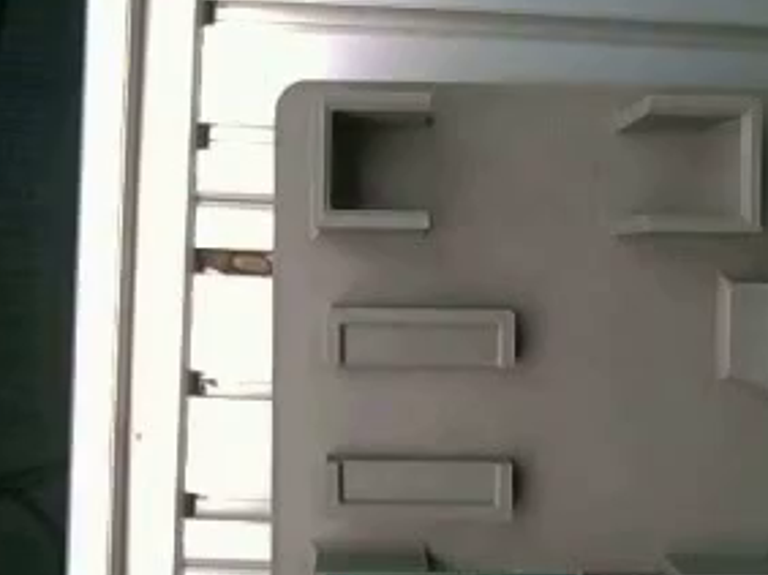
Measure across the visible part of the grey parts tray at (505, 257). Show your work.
True size: about 15.4 cm
Opposite edges: (611, 570), (616, 88)
Apparent size = sqrt((616 - 611)^2 + (570 - 88)^2) = 482 px
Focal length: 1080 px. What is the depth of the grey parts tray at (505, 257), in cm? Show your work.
Depth = focal length * true size / apparent size = 1080 * 15.4 / 482 = 34.5 cm
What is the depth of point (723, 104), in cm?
30.1
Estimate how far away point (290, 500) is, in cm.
34.2
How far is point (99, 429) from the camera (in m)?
0.35
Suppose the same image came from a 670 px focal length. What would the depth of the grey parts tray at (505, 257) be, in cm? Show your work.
Depth = focal length * true size / apparent size = 670 * 15.4 / 482 = 21.4 cm
